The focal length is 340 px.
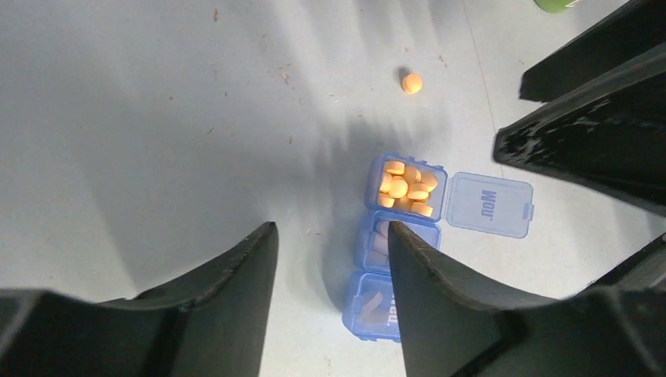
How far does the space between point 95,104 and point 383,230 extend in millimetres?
128

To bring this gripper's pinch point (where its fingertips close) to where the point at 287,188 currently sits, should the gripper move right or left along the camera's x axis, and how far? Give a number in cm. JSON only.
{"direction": "left", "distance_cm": 2.1}

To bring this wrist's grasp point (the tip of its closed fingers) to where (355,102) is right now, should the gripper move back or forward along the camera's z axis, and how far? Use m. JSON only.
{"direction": "forward", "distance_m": 0.025}

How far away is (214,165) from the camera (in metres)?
0.14

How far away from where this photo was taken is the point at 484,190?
0.17 meters

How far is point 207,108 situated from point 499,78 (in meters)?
0.18

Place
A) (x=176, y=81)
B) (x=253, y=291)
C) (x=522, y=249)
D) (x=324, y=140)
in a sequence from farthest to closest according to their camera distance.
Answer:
(x=522, y=249), (x=324, y=140), (x=176, y=81), (x=253, y=291)

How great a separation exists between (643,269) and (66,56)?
16.89 inches

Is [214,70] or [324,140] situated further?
[324,140]

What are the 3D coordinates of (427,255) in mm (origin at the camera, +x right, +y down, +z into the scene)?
(28, 21, 104)

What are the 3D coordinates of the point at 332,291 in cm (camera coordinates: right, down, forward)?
(-0.1, 5.1, 16.6)

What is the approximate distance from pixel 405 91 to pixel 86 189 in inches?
6.10

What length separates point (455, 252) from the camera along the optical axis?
0.657 ft

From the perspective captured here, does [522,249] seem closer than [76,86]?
No

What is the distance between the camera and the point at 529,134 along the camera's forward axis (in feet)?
0.36

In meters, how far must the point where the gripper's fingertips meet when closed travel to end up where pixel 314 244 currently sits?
0.02

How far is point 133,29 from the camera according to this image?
0.436 ft

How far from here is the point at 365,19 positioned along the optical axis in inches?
7.01

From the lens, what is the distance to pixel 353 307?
15.6 centimetres

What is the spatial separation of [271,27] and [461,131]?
0.12 metres

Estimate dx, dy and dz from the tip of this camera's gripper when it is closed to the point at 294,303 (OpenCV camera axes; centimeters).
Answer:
(-1.7, 3.5, 0.9)

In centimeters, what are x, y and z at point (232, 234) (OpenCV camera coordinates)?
(-4.5, 2.0, 14.7)

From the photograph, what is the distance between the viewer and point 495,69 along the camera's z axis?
218 millimetres

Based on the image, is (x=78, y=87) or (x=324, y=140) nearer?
(x=78, y=87)

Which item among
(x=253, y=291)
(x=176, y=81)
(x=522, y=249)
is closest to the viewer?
(x=253, y=291)

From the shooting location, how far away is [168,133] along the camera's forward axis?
0.14m

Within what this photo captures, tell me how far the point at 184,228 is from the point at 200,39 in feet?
0.26
